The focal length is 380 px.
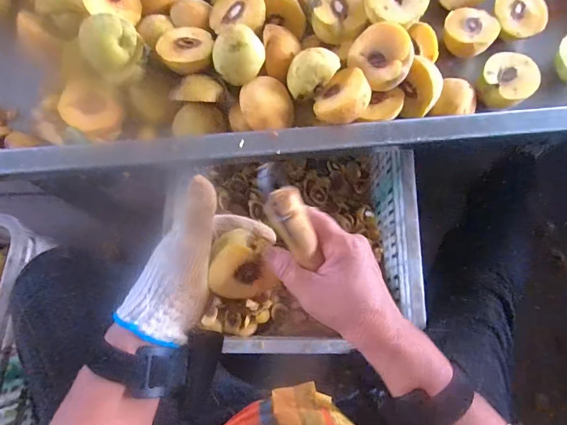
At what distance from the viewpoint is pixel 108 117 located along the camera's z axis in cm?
40.3

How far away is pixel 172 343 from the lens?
0.283 meters

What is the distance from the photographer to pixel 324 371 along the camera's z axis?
46.6 centimetres

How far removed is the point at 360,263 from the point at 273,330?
359mm

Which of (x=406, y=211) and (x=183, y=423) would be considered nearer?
(x=183, y=423)

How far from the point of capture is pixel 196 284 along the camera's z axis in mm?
282

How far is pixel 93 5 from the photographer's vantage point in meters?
0.401

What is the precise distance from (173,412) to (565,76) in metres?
0.550

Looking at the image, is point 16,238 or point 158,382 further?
point 16,238

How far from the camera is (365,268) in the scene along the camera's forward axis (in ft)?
0.888

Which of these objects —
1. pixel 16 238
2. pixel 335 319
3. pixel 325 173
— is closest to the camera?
pixel 335 319

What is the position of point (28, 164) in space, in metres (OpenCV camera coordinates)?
(-0.236, -0.044, 0.360)

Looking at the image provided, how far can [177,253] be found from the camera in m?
0.276

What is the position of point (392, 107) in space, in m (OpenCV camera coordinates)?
(0.112, -0.107, 0.396)

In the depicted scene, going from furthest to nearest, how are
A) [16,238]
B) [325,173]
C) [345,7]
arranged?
[325,173], [16,238], [345,7]

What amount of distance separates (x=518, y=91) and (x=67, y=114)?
0.463 meters

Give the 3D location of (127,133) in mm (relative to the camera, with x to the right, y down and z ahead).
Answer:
(-165, -83, 411)

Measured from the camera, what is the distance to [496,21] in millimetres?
433

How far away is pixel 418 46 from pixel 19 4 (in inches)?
17.66

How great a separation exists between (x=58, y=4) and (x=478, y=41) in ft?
1.478

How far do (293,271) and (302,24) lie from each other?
0.951 ft

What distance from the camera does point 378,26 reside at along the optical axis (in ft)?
1.237

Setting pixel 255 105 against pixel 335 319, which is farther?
pixel 255 105
